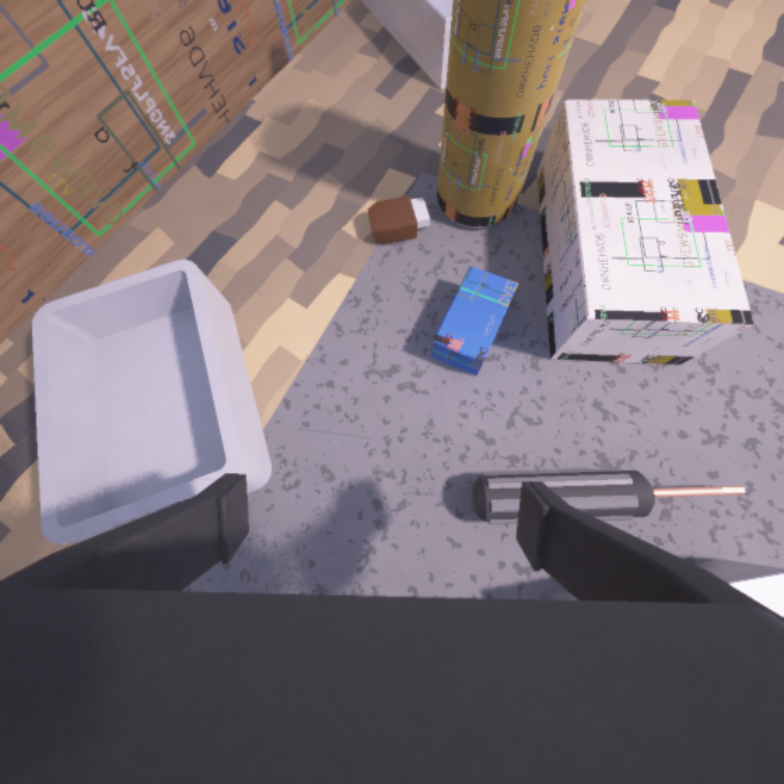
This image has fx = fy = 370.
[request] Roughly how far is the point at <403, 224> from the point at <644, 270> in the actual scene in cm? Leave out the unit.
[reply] 13.2
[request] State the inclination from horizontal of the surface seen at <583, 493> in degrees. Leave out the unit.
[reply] 9
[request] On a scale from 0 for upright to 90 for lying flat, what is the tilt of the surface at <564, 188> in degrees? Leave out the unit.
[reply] 0
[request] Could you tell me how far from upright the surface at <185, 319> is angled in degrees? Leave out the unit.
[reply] 90
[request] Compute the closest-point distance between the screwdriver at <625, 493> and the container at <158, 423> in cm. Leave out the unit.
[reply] 10.6
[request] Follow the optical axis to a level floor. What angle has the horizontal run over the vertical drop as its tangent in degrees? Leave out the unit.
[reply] 19
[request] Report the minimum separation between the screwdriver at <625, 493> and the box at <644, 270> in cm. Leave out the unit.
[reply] 6.1
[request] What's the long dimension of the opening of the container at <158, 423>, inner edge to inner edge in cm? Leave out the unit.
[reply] 11.2
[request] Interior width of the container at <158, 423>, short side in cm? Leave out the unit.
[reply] 7.5
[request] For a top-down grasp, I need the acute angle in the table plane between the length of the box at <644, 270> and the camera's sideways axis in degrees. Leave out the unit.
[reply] 86
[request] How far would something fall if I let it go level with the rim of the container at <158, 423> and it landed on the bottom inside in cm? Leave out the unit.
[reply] 3.1
